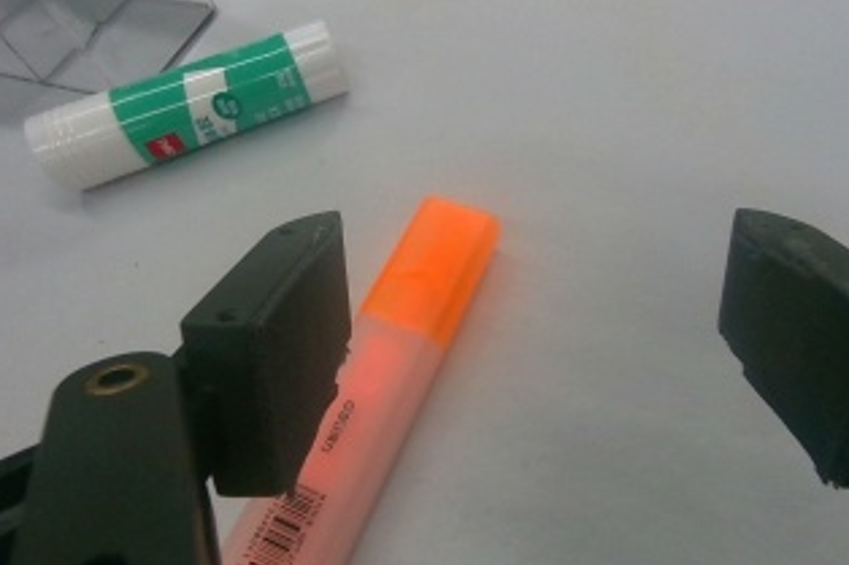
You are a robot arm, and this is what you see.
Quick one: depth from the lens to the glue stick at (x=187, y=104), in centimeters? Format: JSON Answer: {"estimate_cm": 18.3}
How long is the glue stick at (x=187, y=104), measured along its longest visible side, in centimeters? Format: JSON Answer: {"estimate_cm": 9.5}
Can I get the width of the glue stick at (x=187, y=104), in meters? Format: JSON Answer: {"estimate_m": 0.024}
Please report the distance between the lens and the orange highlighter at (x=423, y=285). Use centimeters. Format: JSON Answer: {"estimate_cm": 15.0}
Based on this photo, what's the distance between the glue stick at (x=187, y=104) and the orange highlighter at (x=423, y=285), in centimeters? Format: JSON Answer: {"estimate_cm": 10.1}
